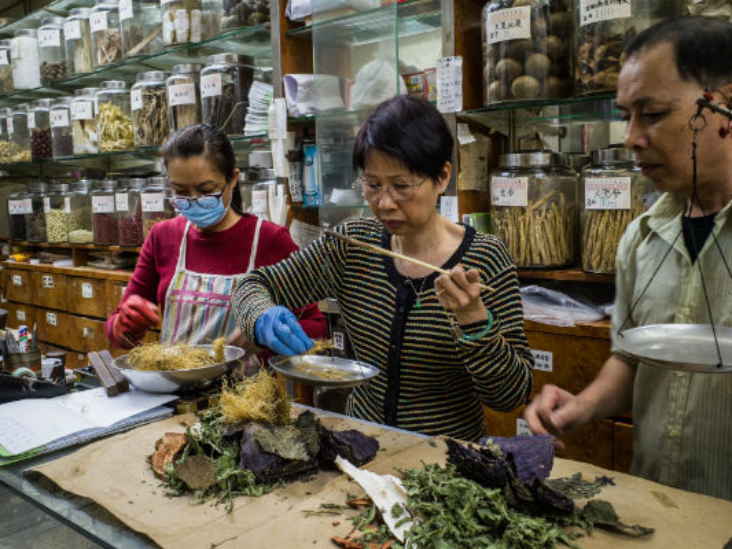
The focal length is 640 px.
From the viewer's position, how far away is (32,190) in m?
5.13

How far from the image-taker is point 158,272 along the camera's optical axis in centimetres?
258

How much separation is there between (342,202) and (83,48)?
279 centimetres

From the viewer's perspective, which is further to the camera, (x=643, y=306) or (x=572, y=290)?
(x=572, y=290)

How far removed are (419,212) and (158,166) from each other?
3012mm

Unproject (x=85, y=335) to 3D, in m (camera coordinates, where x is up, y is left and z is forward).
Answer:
(-0.44, 2.01, 4.64)

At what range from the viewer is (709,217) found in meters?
1.44

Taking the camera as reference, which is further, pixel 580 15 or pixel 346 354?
pixel 346 354

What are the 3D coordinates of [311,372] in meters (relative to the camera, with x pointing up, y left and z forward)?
(-0.24, 0.14, 1.59)

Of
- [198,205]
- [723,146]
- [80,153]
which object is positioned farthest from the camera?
[80,153]

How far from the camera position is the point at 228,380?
1881mm

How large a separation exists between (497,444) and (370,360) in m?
0.57

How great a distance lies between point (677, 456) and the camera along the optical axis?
1455mm

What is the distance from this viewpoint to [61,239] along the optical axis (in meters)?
4.86

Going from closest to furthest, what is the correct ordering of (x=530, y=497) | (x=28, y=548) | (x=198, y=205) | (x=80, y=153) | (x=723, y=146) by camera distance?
(x=530, y=497) → (x=723, y=146) → (x=198, y=205) → (x=28, y=548) → (x=80, y=153)

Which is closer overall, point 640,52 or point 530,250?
point 640,52

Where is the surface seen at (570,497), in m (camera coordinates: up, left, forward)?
(-0.42, -0.38, 1.18)

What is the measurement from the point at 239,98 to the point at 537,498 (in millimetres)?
2975

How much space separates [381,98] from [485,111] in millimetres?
575

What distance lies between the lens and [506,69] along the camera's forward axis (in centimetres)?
237

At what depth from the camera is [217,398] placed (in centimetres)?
182

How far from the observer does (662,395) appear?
4.86 ft

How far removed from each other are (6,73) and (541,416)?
5.50 meters
